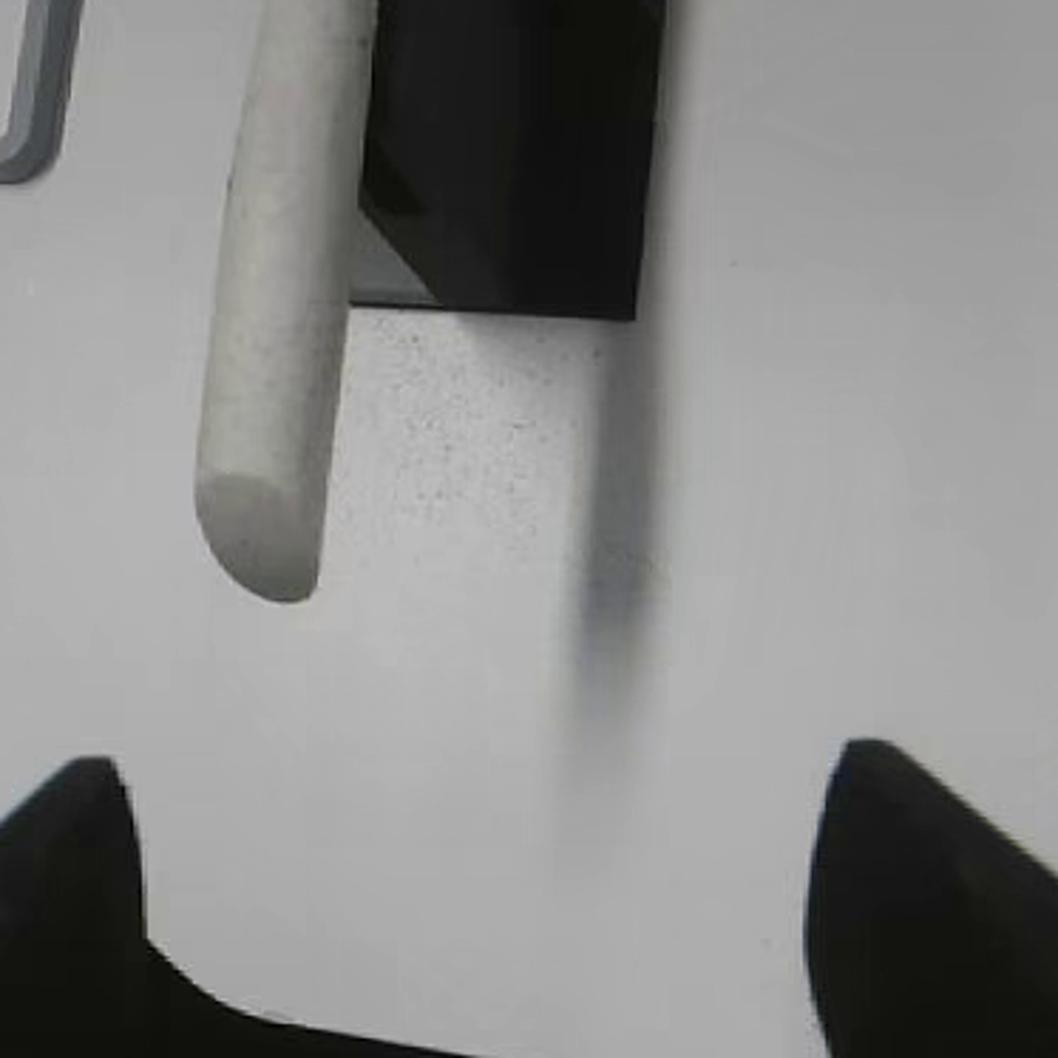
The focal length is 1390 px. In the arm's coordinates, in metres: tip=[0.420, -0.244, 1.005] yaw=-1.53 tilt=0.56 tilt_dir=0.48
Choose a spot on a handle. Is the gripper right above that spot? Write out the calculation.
Handle: pixel (290, 216)
Going straight down, the gripper lands at: (700, 734)
Gap right in the picture ≈ -0.048 m
Gap up in the picture ≈ 0.085 m
Picture right, in the arm's axes = (cos(yaw), sin(yaw)) = (cos(-1.53), sin(-1.53)) = (0.041, -0.999)
Picture up, in the arm's axes = (-sin(yaw), cos(yaw)) = (0.999, 0.041)
Move = gap right × picture right + gap up × picture up = -0.048 × (0.041, -0.999) + 0.085 × (0.999, 0.041) = (0.083, 0.051) m
Target = tip + move = (0.420, -0.244) + (0.083, 0.051) = (0.503, -0.193) m
Distance to move = √(0.083² + 0.051²) = 0.097 m
Lined up (within 0.02 m)? 0.097 ≥ 0.02, so no
